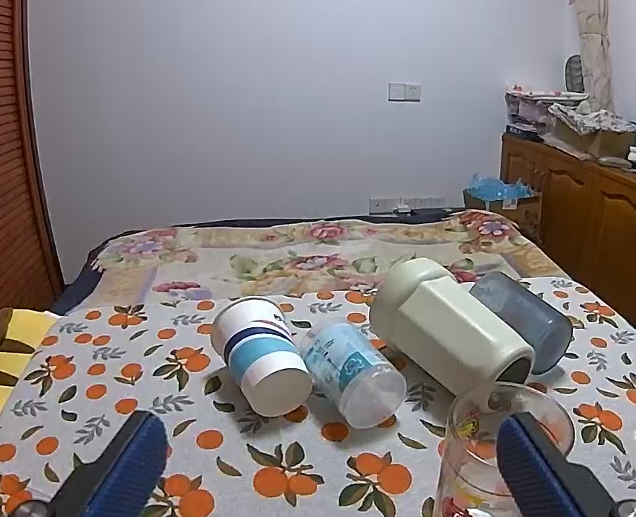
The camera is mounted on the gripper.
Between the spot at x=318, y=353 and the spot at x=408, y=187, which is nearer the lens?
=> It looks like the spot at x=318, y=353 is nearer.
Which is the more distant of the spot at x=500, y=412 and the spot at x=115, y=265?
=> My answer is the spot at x=115, y=265.
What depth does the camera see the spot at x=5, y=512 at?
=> Around 23.2 cm.
